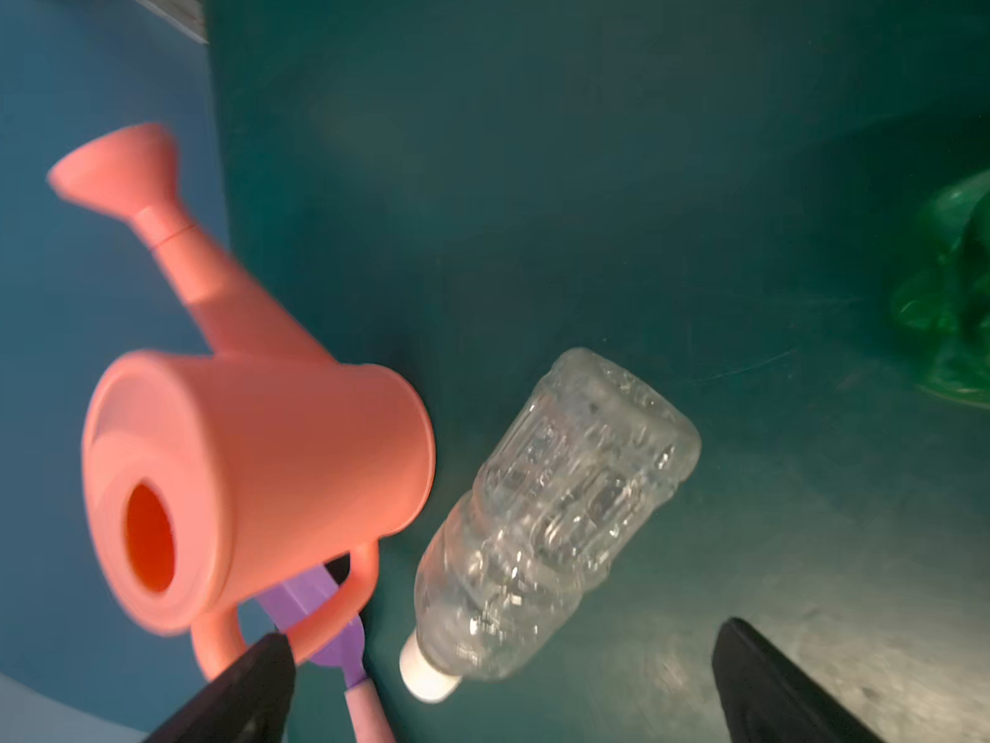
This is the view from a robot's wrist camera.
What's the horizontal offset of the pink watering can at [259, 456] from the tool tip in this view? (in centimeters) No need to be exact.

8 cm left to line up with the pink watering can at [259, 456].

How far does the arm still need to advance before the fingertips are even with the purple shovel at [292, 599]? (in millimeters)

134 mm forward.

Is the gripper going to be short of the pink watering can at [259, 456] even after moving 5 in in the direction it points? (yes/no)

No

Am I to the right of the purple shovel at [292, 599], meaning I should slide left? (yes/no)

Yes

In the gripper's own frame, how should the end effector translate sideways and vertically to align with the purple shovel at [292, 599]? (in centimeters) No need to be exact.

To center the purple shovel at [292, 599] on the tool axis, the gripper moves 13 cm left and 15 cm down.

